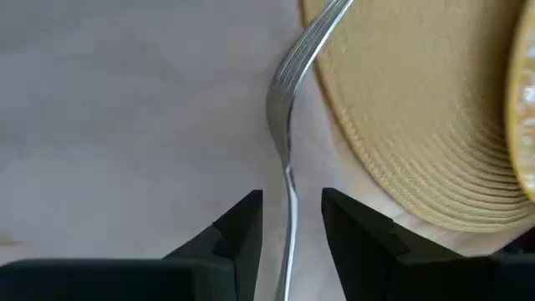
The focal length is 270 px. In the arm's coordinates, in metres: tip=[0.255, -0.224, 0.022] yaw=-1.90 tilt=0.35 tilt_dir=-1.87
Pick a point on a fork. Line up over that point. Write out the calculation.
Fork: at (284, 150)
Where the gripper would land: (269, 172)
Offset right in the image ~ 0.008 m
Offset up in the image ~ 0.010 m
Image right, in the arm's axes = (cos(yaw), sin(yaw)) = (cos(-1.90), sin(-1.90)) = (-0.323, -0.946)
Image up, in the arm's axes = (-sin(yaw), cos(yaw)) = (0.946, -0.323)
Move = offset right * image right + offset up * image up = 0.008 * (-0.323, -0.946) + 0.010 * (0.946, -0.323) = (0.007, -0.011) m
Goal = tip + move = (0.255, -0.224) + (0.007, -0.011) = (0.262, -0.235) m
Distance to move = sqrt(0.007**2 + (-0.011)**2) = 0.013 m
Lined up before the move (within 0.02 m)? 0.013 < 0.02, so yes
